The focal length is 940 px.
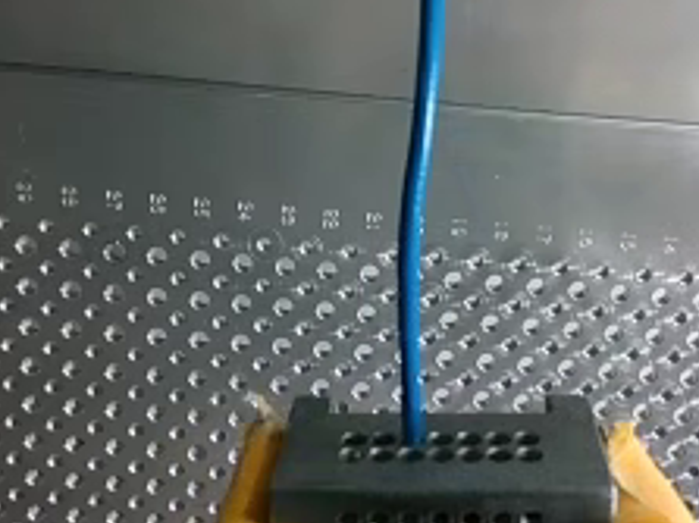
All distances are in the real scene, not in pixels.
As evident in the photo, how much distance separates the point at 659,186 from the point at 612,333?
0.074 m

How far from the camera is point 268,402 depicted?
1.529 feet

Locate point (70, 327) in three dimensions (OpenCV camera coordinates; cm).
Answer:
(-13.4, 3.2, 46.6)

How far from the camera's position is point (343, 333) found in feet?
1.502

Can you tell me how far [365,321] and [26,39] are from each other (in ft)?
0.637

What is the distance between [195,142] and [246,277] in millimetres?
66

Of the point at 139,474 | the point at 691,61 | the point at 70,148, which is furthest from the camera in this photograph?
the point at 139,474

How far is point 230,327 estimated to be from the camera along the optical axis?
459mm

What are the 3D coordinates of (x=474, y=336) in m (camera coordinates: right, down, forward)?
(0.061, 0.036, 0.453)

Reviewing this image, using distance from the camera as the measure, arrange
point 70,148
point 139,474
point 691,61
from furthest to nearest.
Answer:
point 139,474, point 70,148, point 691,61

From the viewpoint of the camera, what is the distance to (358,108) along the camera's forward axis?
16.91 inches

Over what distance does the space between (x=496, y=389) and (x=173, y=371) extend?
0.158m

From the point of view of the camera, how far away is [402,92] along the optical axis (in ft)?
1.398

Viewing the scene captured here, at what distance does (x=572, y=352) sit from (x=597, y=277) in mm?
39

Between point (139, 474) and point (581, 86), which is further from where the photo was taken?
point (139, 474)

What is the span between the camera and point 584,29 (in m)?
0.414

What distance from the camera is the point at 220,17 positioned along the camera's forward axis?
42.5 cm

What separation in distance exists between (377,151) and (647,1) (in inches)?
5.28

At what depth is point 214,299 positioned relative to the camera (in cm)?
45.6

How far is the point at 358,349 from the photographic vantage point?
1.505ft

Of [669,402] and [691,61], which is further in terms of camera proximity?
[669,402]

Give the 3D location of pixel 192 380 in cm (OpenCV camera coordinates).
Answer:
(-7.7, 5.9, 46.9)
